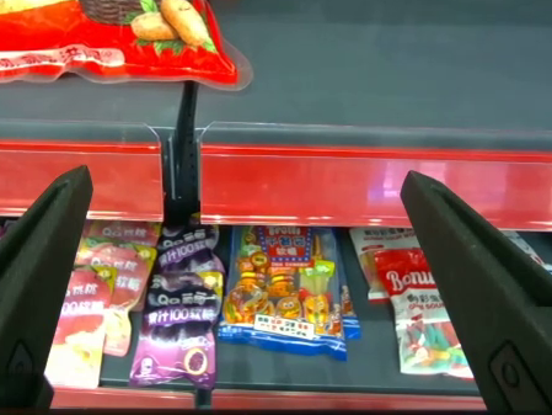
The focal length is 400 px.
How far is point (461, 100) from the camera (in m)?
0.231
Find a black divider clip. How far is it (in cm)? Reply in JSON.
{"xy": [535, 336], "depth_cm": 7.3}
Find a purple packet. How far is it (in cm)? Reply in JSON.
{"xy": [175, 351], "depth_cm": 55.1}
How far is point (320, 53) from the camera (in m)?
0.263
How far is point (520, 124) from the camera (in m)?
0.217
